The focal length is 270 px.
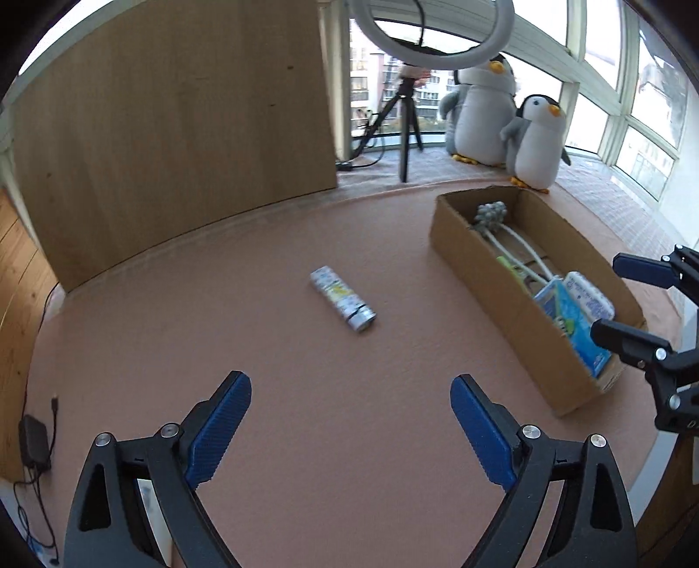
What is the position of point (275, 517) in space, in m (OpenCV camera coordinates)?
(-0.054, 0.157, 0.140)

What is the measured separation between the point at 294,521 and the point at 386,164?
53.8 cm

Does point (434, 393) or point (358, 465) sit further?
point (434, 393)

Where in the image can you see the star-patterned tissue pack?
(588, 297)

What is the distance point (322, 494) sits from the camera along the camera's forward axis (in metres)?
0.15

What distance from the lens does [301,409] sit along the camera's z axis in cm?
19.5

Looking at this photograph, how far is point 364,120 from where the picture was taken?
1.390 feet

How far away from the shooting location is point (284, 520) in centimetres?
13.8

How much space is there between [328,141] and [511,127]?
36.3 cm

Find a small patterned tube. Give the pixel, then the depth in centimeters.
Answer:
(343,299), 25.1 centimeters

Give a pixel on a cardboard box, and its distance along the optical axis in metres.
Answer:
(481, 280), 0.241 metres

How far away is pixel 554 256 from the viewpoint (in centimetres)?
28.7

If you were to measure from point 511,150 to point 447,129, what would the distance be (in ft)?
0.51

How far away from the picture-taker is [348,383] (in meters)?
0.21

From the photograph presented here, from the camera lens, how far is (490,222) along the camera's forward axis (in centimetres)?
28.9

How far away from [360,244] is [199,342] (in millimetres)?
209

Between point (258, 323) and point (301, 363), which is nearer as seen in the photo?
point (301, 363)

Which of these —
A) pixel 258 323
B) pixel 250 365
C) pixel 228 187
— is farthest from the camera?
pixel 228 187

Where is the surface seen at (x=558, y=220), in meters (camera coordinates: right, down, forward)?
(0.274, -0.102, 0.267)

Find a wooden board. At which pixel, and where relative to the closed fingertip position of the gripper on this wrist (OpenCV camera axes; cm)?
(175,131), offset (-23.9, -26.1, 12.5)

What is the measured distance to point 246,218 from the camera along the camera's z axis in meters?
0.36
